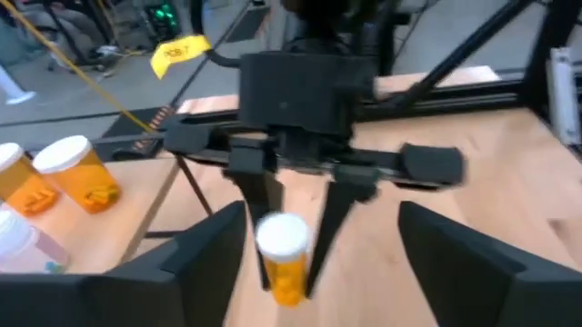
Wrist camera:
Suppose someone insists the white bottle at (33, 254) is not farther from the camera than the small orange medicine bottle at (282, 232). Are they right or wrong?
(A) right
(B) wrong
(B) wrong
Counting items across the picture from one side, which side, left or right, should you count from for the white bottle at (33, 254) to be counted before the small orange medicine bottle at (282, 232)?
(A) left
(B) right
(A) left
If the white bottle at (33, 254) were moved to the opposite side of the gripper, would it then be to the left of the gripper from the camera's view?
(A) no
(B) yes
(A) no
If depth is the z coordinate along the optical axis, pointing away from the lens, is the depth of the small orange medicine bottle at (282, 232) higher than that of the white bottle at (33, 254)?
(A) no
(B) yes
(A) no
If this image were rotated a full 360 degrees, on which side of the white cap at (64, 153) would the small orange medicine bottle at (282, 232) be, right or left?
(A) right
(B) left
(A) right
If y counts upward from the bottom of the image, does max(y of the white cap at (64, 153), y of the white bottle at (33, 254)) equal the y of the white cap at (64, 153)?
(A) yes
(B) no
(A) yes
